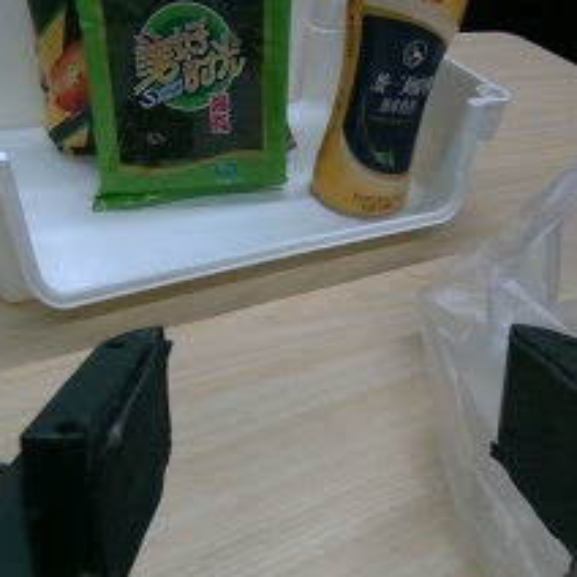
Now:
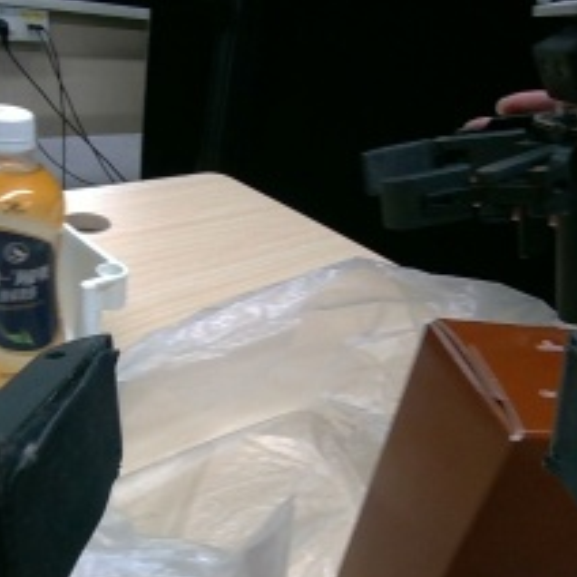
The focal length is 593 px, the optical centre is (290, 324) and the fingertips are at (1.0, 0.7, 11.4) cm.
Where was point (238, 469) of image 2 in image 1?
out of view
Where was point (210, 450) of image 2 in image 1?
[572, 310]
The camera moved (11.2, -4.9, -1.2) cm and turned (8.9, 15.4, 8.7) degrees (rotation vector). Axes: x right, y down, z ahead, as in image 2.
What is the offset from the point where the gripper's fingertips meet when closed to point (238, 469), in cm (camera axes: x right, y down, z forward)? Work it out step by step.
Match in image 1: out of view, so can't triangulate
Depth by eye ≈ 35.2 cm
Right of the camera = (x − centre x) × depth / focal length = (238 − 290) × 35.2 / 593 = -3.1 cm
Down from the camera = (y − centre y) × depth / focal length = (469 − 324) × 35.2 / 593 = 8.6 cm
From the fingertips = (right, down, depth) − fingertips = (-3.1, 8.6, 35.2) − (1.0, 0.7, 11.4) = (-4.1, 7.9, 23.8) cm
Between the fingers? no
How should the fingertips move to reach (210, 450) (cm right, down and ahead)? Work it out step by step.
Match in image 1: (572, 310)
Lens distortion: small
Without the rotation = (572, 310) rotated by (-8.9, -15.4, -8.7) degrees = (398, 372)
Parallax in x = 398 − 210 = 188 px
Pixels from centre = 398 − 290 = 108 px
Depth = (focal length × move right − pixels from centre × move ahead) / parallax = (593 × 11.2 − 108 × (-1.2)) / 188 = (6641.6 − (-129.6)) / 188 = 6771.2 / 188 = 36.0 cm
Right of the camera = (x − centre x) × depth / focal length = (210 − 290) × 36.0 / 593 = -4.9 cm
Down from the camera = (y − centre y) × depth / focal length = (450 − 324) × 36.0 / 593 = 7.6 cm
From the fingertips = (right, down, depth) − fingertips = (-4.9, 7.6, 36.0) − (1.0, 0.7, 11.4) = (-5.9, 6.9, 24.6) cm
Between the fingers? no
